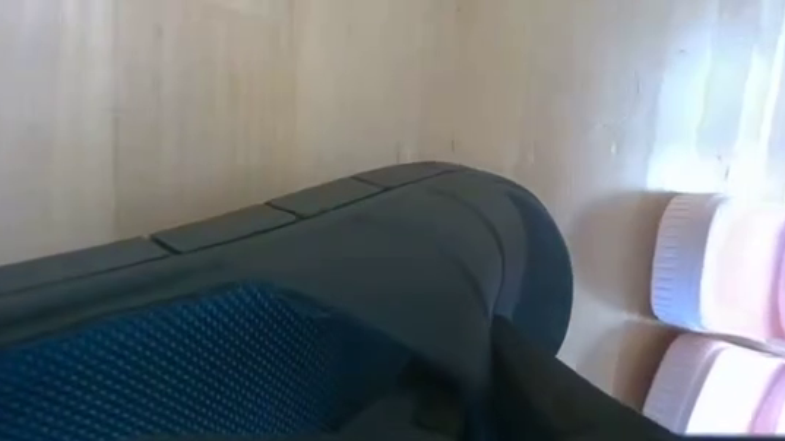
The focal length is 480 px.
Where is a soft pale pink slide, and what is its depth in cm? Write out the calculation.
Pixel: (755, 282)
Edge pixels: (753, 341), (769, 203)
Apparent span = √((769 − 753)² + (341 − 203)²) = 139 px
Actual span ≈ 8.0 cm
Depth = focal length × actual span / apparent span = 480 × 8.0 / 139 = 27.6 cm
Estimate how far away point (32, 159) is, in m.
0.112
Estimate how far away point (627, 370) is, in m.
0.275
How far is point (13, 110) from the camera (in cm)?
10.8
